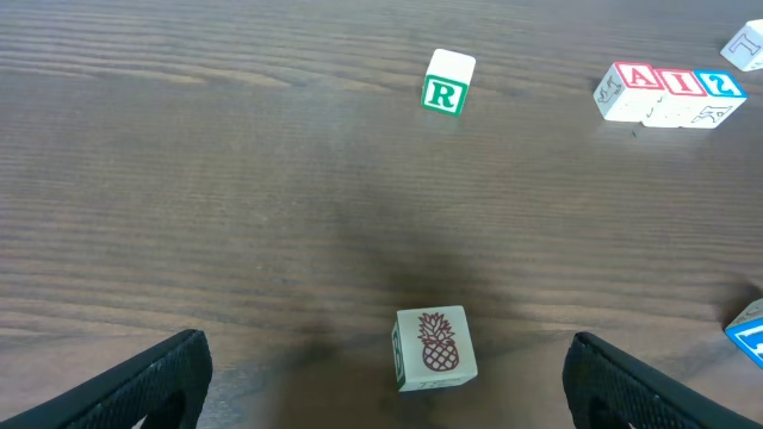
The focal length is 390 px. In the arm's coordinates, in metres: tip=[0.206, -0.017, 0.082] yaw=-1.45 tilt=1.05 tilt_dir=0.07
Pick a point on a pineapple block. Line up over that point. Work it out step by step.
Pineapple block: pixel (435, 362)
Spot straight below the gripper: (364, 406)
Gap right in the image ≈ 0.028 m
Gap up in the image ≈ 0.012 m
Image right, in the arm's axes = (cos(yaw), sin(yaw)) = (cos(-1.45), sin(-1.45)) = (0.121, -0.993)
Image up, in the arm's axes = (-sin(yaw), cos(yaw)) = (0.993, 0.121)
Move = gap right · image right + gap up · image up = 0.028 · (0.121, -0.993) + 0.012 · (0.993, 0.121) = (0.015, -0.026) m
Target = tip + move = (0.206, -0.017) + (0.015, -0.026) = (0.221, -0.043) m
Length of the move = √(0.015² + (-0.026)²) = 0.030 m
Lined up already (within 0.02 m)? 0.030 ≥ 0.02, so no
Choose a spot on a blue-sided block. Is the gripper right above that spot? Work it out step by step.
Blue-sided block: pixel (727, 95)
Spot straight below the gripper: (364, 406)
Gap right in the image ≈ 0.247 m
Gap up in the image ≈ 0.194 m
Image right, in the arm's axes = (cos(yaw), sin(yaw)) = (cos(-1.45), sin(-1.45)) = (0.121, -0.993)
Image up, in the arm's axes = (-sin(yaw), cos(yaw)) = (0.993, 0.121)
Move = gap right · image right + gap up · image up = 0.247 · (0.121, -0.993) + 0.194 · (0.993, 0.121) = (0.223, -0.222) m
Target = tip + move = (0.206, -0.017) + (0.223, -0.222) = (0.429, -0.239) m
Length of the move = √(0.223² + (-0.222)²) = 0.315 m
Lined up (within 0.02 m)? 0.315 ≥ 0.02, so no
